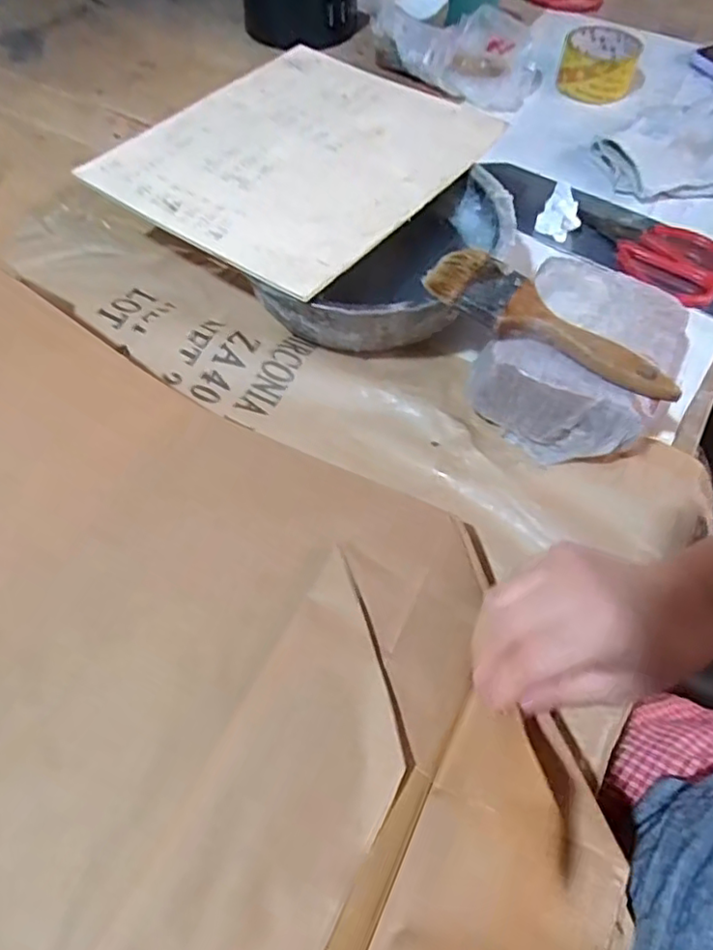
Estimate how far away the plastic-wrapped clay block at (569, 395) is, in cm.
45.2
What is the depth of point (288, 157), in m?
0.509
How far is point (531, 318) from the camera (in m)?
0.398
